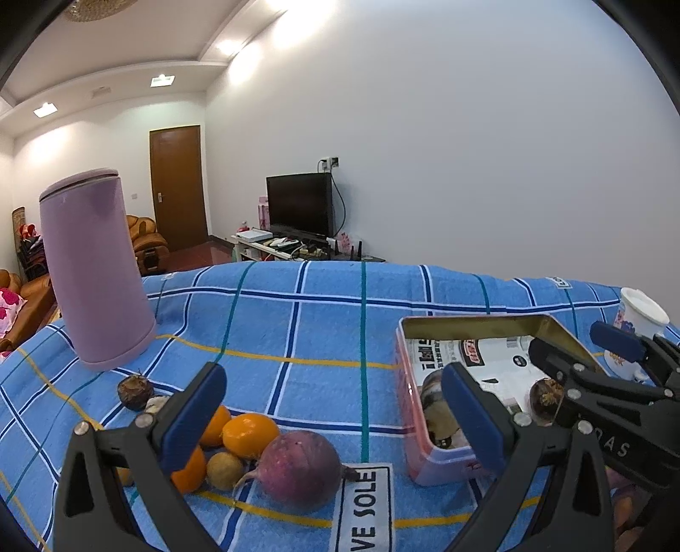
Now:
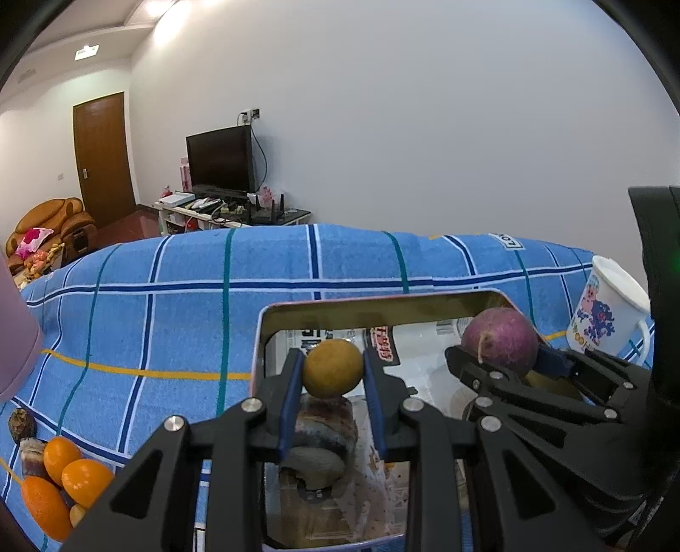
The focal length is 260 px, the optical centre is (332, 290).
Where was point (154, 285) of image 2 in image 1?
[299, 295]
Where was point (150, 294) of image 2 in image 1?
[296, 302]
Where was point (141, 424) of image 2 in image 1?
[291, 395]
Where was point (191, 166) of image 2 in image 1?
[270, 205]
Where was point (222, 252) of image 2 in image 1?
[359, 278]
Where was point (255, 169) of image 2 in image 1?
[334, 215]
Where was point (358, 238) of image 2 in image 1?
[455, 276]
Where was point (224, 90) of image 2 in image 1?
[302, 136]
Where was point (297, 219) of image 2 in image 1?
hidden
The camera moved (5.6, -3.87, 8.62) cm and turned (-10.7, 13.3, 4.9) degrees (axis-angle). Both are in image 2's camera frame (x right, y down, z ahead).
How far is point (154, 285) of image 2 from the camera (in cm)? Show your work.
Same point in image 1: (299, 295)
Lens distortion: too large to triangulate
Depth ≈ 20.2 cm
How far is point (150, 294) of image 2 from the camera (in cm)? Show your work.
Same point in image 1: (296, 302)
Lens distortion: too large to triangulate
Depth ≈ 19.9 cm
